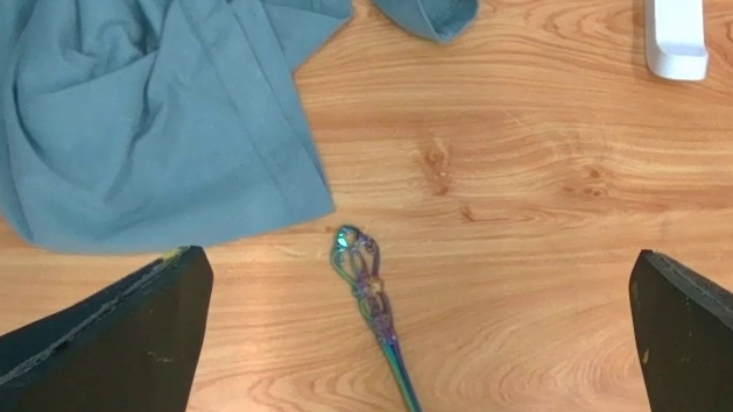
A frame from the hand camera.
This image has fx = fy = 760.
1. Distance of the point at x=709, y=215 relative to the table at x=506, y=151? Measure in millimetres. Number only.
124
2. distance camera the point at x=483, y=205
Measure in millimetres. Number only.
419
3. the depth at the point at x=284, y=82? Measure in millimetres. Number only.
419
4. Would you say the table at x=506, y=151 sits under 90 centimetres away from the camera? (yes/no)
yes
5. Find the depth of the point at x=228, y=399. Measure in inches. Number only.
15.5
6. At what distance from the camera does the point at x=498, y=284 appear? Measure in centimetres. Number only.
41.1
